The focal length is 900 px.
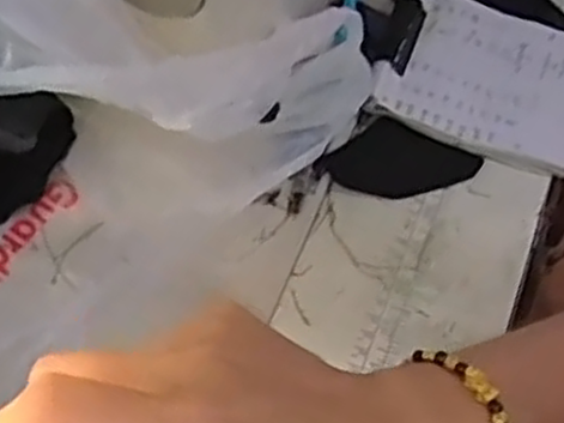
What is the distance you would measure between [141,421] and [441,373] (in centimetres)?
11.7

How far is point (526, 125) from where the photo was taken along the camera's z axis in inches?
20.24

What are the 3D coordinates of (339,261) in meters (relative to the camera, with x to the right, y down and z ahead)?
(0.030, 0.027, 0.476)

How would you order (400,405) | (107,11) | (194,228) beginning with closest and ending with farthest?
1. (400,405)
2. (107,11)
3. (194,228)

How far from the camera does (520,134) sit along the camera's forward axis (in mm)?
510

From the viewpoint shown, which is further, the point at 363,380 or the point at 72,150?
the point at 72,150

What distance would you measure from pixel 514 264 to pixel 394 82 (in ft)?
0.42

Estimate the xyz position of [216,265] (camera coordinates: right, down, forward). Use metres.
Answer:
(-0.034, 0.028, 0.464)

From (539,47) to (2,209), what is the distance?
322mm

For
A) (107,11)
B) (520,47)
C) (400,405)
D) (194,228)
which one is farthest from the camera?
(520,47)

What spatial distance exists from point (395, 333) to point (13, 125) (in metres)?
0.21

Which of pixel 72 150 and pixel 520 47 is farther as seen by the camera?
pixel 520 47

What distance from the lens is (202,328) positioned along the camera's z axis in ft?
0.87

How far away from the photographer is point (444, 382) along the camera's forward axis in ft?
1.01

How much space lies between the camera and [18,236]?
0.47 m

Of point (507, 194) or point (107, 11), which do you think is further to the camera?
point (507, 194)

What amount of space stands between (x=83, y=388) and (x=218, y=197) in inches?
9.12

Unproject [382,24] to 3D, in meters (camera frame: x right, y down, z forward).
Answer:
(0.060, -0.111, 0.543)

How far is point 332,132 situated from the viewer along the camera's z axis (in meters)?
0.49

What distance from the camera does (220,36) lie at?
0.42m

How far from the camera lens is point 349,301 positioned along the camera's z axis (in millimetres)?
465

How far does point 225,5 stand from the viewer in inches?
16.20

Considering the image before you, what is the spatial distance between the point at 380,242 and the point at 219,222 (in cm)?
8.6
